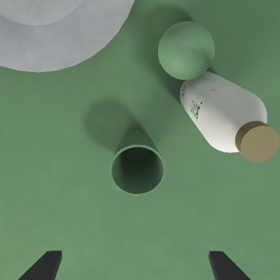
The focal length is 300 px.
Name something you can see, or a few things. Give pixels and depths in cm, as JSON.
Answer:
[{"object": "bottle", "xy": [229, 117], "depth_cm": 25.1}, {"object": "ball", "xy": [186, 50], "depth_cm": 32.2}]

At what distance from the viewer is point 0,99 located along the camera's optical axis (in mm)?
400

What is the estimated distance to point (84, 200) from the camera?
45.7 cm

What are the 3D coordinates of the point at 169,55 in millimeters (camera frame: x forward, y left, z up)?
(331, -33, 94)

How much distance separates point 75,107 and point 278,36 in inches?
11.17

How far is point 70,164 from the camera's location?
43.5cm

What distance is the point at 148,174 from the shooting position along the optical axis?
39.0cm

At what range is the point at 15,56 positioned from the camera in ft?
1.211

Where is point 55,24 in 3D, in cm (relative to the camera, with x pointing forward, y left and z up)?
(36.5, 10.3, 14.1)

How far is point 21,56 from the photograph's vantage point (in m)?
0.370

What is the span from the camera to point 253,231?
0.487 metres

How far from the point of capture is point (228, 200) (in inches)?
18.32
